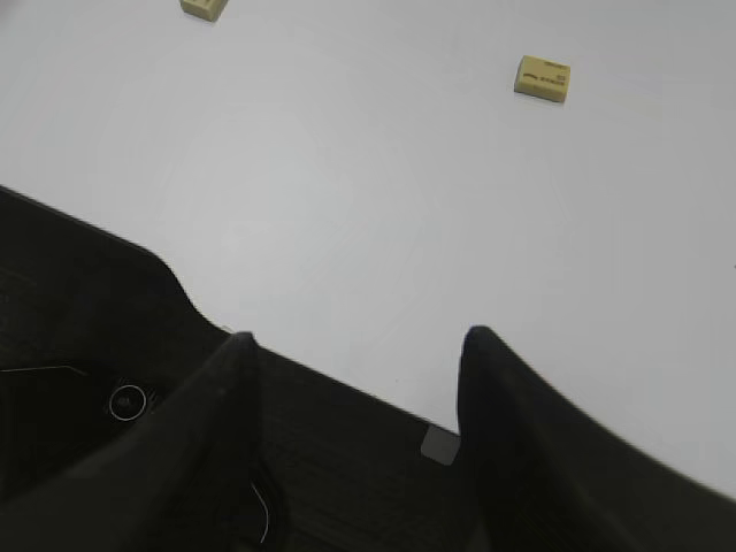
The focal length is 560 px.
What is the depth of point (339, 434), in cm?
97.1
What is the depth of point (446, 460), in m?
0.969
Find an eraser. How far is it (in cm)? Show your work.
Pixel: (541, 77)
Endpoints: (517, 72), (569, 85)
Apparent span = √((569 - 517)² + (85 - 72)²) = 54 px
Actual span ≈ 3.3 cm
Distance from the camera = focal length × actual span / apparent span = 560 × 3.3 / 54 = 34.2 cm
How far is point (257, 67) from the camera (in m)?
0.363
